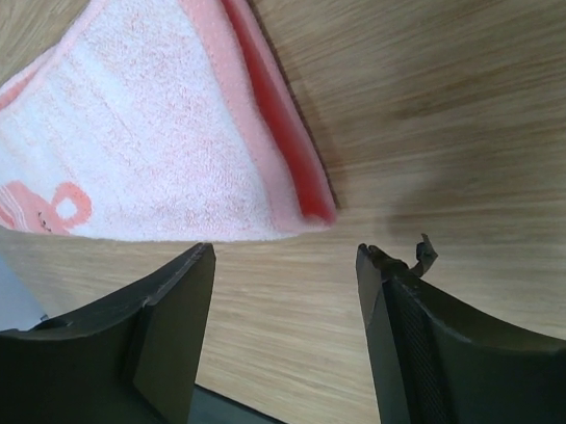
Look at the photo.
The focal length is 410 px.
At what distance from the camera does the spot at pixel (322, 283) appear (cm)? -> 19.6 cm
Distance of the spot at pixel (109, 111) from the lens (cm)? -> 21.2 cm
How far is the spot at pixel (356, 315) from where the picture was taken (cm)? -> 19.3 cm
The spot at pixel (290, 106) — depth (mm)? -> 146 mm
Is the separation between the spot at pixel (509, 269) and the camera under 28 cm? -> yes
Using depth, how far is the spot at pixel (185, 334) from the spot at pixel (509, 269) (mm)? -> 103 mm
